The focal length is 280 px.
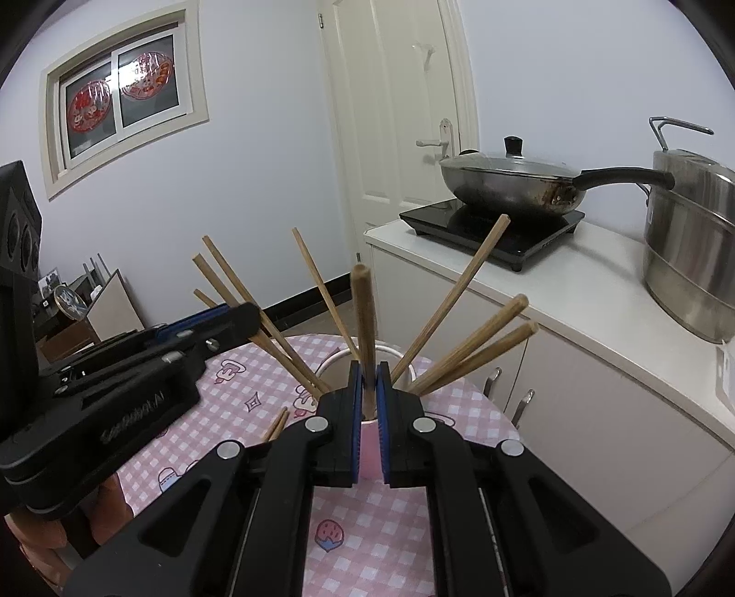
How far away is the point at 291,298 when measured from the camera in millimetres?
1752

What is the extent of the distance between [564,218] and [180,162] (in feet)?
5.174

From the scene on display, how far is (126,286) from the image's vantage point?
1144 mm

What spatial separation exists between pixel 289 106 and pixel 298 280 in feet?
3.446

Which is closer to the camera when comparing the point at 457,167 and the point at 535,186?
the point at 535,186

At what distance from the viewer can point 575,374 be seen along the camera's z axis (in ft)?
0.915

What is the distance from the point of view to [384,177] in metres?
1.238

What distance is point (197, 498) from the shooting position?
50 mm

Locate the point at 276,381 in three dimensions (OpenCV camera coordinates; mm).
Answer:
(-120, 110, 361)

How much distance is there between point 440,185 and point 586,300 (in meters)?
0.797

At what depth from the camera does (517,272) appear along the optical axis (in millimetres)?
388

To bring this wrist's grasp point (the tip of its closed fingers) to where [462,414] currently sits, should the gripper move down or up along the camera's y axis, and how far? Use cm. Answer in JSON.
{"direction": "down", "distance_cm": 8.8}

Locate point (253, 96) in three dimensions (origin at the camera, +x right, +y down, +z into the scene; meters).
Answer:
(-0.590, -1.075, 1.130)

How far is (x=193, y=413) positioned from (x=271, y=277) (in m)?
1.386

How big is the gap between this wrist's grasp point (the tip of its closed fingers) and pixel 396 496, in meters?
0.168

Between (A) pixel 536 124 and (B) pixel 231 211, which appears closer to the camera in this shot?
(A) pixel 536 124

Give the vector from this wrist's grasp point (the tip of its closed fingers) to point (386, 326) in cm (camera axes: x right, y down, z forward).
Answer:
(4.8, 2.6, 55.4)

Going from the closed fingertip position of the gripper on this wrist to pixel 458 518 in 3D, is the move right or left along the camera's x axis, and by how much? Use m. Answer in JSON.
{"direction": "right", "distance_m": 0.018}

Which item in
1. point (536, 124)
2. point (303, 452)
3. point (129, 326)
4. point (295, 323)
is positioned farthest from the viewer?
point (295, 323)

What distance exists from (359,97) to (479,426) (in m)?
1.392

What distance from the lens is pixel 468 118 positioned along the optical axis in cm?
72.6

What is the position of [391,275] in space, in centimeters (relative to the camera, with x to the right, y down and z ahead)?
(5.2, -5.0, 57.4)

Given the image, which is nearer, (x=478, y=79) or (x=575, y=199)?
(x=575, y=199)

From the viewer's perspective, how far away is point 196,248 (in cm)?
132.0

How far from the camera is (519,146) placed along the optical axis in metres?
0.446

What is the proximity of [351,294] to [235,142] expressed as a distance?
1.192 m

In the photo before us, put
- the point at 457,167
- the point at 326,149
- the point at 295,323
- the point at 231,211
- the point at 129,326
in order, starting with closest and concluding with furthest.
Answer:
the point at 457,167 → the point at 129,326 → the point at 231,211 → the point at 326,149 → the point at 295,323
